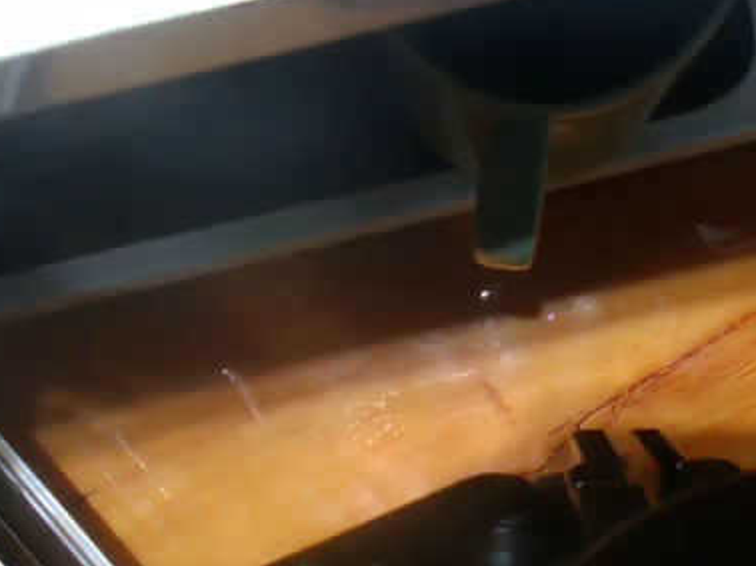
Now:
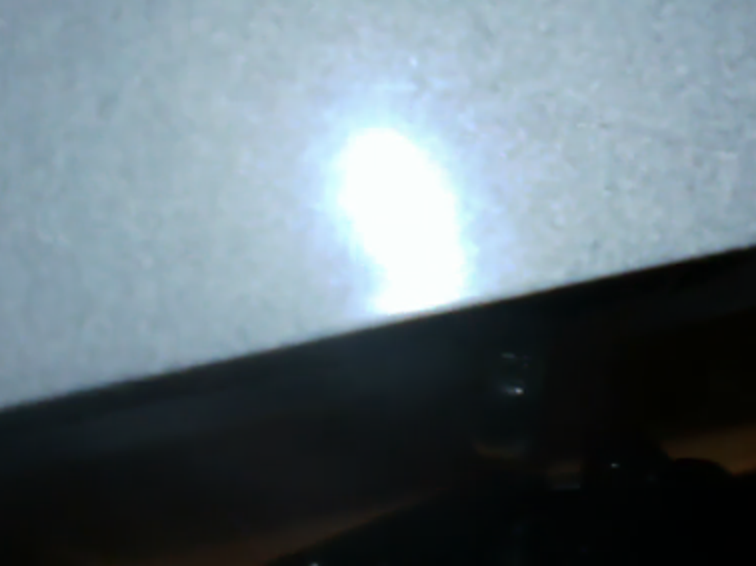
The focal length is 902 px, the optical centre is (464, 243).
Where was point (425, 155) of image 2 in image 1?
out of view
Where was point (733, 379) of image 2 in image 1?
[725, 214]
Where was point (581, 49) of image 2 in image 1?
out of view
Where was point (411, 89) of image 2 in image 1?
out of view
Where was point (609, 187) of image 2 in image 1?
out of view
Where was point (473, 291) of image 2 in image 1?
out of view
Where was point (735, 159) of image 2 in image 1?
out of view
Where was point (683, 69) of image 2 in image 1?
out of view
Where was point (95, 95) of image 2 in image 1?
out of view
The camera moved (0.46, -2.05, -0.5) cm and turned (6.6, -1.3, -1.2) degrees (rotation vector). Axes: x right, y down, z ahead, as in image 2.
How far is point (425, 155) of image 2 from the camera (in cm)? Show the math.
Match in image 1: out of view, so can't triangulate
Depth by eye ≈ 7.8 cm
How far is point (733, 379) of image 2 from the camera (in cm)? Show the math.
Match in image 1: (725, 214)
Lens distortion: small
With the camera's turn undone = (725, 214) rotated by (-6.6, 1.3, 1.2) degrees = (748, 324)
Parallax in y = 324 − 379 = -55 px
Pixels from centre = 324 − 243 = 81 px
Depth = (focal length × move down − pixels from centre × move ahead) ÷ parallax = (902 × (-2.05) − 81 × (-0.5)) ÷ (-55) = (-1849.1 − (-40.5)) ÷ (-55) = -1808.6 ÷ (-55) = 32.9 cm
